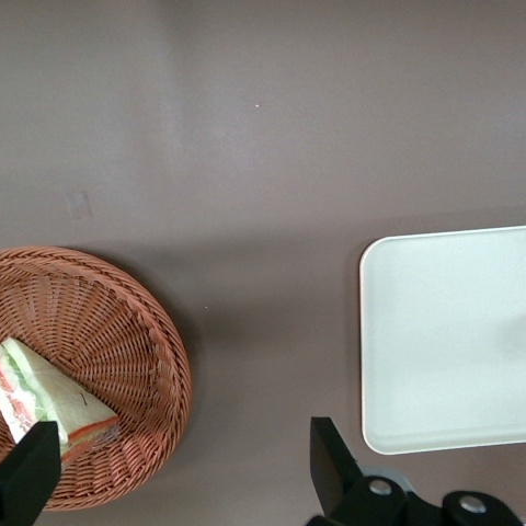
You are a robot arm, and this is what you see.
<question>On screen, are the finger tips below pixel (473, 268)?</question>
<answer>yes</answer>
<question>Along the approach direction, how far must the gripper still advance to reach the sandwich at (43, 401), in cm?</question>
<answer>approximately 22.5cm</answer>
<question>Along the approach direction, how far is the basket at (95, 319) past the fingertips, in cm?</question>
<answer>approximately 29.9cm</answer>
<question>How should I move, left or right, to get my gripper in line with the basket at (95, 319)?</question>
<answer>left</answer>
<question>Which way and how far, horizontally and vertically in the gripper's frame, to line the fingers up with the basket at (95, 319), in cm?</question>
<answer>11.5cm left / 5.3cm down</answer>
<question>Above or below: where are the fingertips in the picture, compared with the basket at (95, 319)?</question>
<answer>below</answer>
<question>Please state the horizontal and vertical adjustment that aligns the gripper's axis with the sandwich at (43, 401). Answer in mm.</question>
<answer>149mm left / 112mm down</answer>
